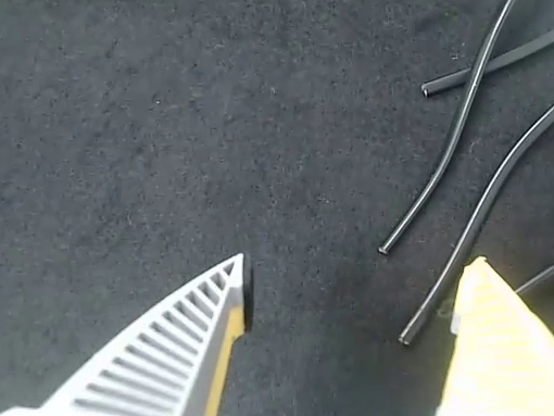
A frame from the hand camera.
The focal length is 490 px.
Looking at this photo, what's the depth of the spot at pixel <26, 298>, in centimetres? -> 17.6
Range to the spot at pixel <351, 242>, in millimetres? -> 172
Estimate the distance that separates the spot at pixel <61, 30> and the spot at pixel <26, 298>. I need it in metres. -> 0.108
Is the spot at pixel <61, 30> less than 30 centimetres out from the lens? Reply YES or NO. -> YES
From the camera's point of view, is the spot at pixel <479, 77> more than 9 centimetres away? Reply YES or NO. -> YES
